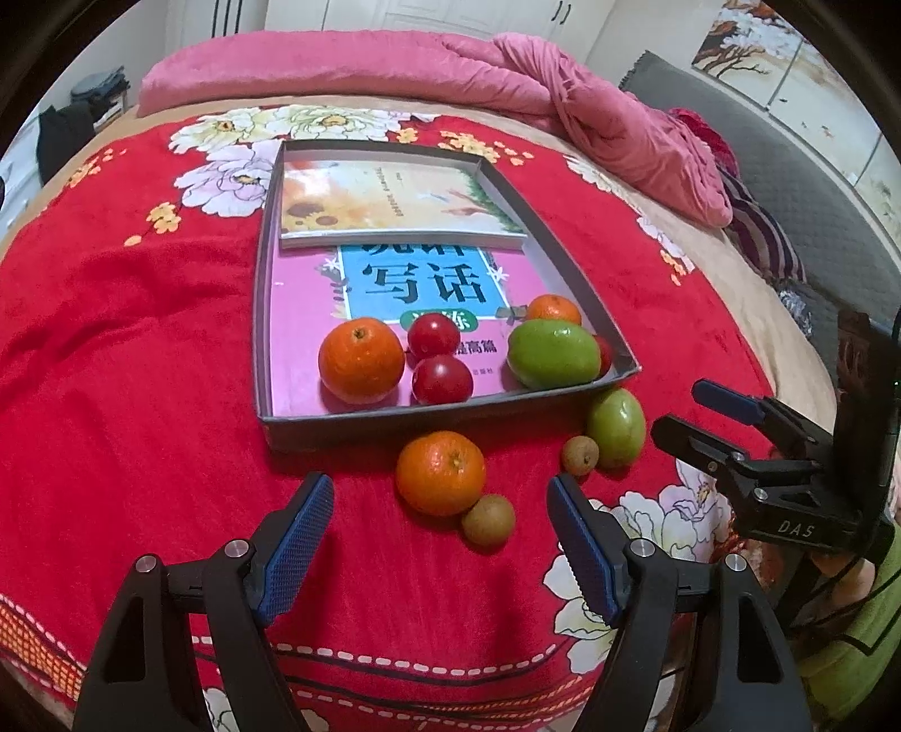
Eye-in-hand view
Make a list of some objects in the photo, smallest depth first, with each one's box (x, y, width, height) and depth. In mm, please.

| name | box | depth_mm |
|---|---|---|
| orange fruit | [395, 431, 91, 86] | 143 |
| orange fruit | [318, 318, 87, 87] | 144 |
| brown round fruit | [462, 494, 53, 54] | 152 |
| red round fruit | [412, 355, 62, 50] | 164 |
| green oval fruit | [507, 319, 94, 70] | 178 |
| red round fruit | [408, 313, 53, 47] | 179 |
| brown round fruit | [561, 436, 38, 41] | 184 |
| green oval fruit | [586, 388, 60, 82] | 186 |
| orange fruit | [526, 294, 56, 31] | 213 |
| gray shallow box | [253, 140, 387, 312] | 266 |

